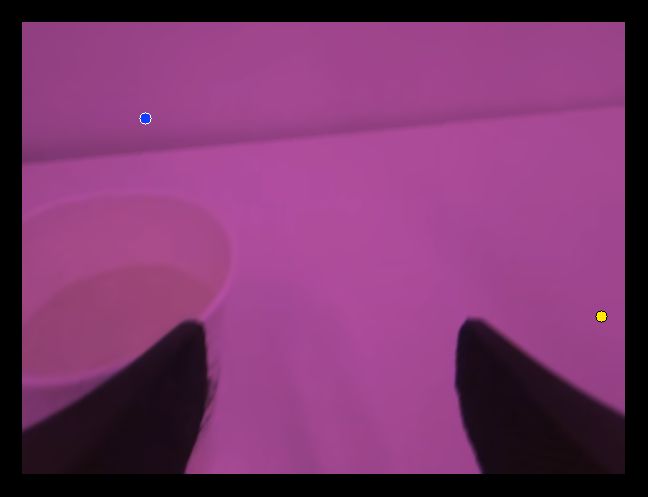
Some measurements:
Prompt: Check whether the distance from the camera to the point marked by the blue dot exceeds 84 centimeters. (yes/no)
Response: no

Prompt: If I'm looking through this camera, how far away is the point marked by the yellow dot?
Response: ~30.3 centimeters

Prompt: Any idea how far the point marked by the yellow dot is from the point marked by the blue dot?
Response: ~41.1 centimeters

